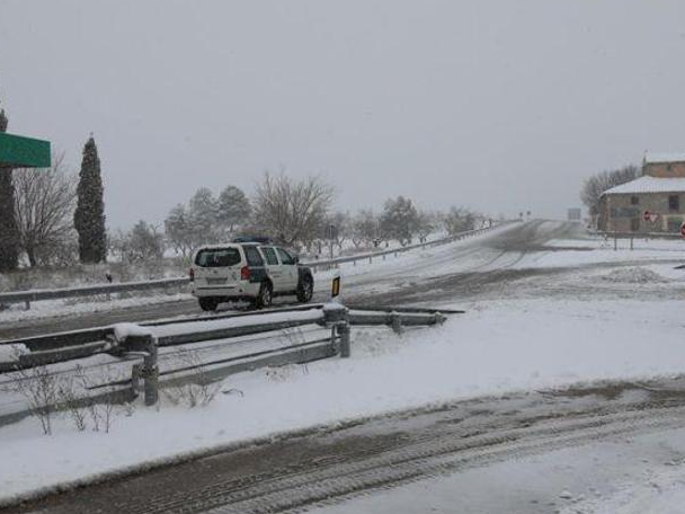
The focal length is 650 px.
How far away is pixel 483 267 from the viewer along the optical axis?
32.3 meters

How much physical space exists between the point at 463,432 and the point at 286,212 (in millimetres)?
31722

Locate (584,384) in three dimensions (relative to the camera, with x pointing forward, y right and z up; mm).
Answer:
(9090, 3412, -1805)

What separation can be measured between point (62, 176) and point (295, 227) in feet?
41.7

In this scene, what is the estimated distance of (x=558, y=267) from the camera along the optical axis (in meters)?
31.1

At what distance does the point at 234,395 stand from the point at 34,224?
28.6m

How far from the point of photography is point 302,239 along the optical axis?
3938 cm

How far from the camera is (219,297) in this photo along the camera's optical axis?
16734 mm

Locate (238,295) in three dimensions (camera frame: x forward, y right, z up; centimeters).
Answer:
(1666, -266, -100)

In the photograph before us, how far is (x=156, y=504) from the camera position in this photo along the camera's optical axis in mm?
4845

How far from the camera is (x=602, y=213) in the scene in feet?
256

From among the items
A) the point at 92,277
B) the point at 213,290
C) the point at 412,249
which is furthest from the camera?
the point at 412,249

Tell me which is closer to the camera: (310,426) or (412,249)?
(310,426)

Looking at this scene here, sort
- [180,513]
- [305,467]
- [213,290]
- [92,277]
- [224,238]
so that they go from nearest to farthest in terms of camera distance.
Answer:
[180,513]
[305,467]
[213,290]
[92,277]
[224,238]

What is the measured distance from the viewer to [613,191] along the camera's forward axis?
7258 centimetres

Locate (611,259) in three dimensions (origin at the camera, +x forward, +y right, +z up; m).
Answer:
(35.53, 14.80, -0.16)

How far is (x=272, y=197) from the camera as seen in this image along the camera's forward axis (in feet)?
125

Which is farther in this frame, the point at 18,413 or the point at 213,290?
the point at 213,290

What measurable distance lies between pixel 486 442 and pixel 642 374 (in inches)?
177

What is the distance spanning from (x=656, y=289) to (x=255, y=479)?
19.9 meters

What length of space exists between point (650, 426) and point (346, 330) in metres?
4.77

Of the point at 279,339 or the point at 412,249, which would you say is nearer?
the point at 279,339

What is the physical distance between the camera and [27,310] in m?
18.2
